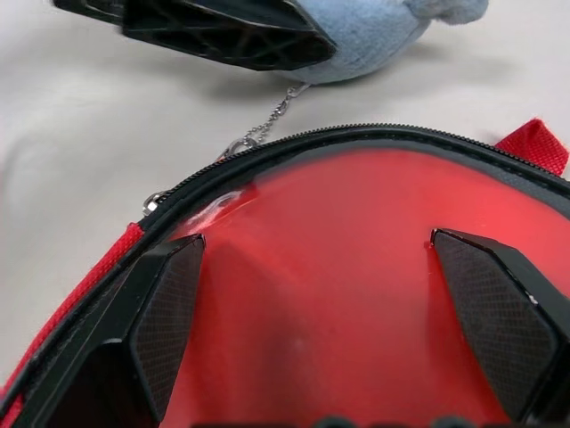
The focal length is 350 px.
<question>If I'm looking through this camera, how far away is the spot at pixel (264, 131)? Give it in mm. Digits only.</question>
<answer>156</answer>
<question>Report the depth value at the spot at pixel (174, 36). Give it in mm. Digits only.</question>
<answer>127</answer>
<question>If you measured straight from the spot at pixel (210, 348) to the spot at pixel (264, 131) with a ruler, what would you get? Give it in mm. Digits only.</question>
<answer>97</answer>
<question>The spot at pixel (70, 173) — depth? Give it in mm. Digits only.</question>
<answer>153</answer>
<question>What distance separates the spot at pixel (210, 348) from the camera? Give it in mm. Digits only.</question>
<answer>93</answer>
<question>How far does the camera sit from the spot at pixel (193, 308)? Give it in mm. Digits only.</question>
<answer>99</answer>
